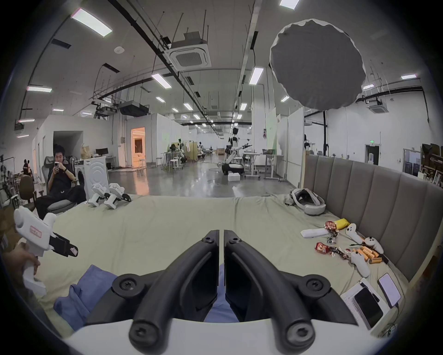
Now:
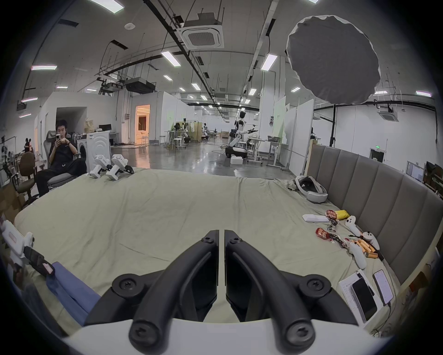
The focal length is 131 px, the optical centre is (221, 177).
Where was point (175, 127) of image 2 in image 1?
[171, 148]
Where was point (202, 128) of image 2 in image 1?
[198, 147]
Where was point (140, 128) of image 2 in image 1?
[136, 151]
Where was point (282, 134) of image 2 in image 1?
[276, 146]
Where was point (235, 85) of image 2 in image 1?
[226, 101]
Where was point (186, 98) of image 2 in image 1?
[179, 118]
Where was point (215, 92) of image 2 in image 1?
[207, 110]
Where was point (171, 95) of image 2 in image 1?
[165, 116]
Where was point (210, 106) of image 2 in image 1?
[204, 124]
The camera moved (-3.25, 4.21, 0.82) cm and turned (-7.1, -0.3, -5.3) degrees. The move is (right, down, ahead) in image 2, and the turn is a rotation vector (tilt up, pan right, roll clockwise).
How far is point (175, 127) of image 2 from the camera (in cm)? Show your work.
Match in image 1: (171, 148)
Lens distortion: too large to triangulate
Estimated depth: about 578.9 cm
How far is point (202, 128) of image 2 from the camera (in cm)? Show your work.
Match in image 1: (198, 147)
Lens distortion: small
With the camera's turn undone = (198, 147) rotated by (7.1, 0.3, 5.3) degrees = (202, 127)
Parallax in y = 127 - 128 = -1 px, too small to triangulate
Estimated depth: about 673.7 cm
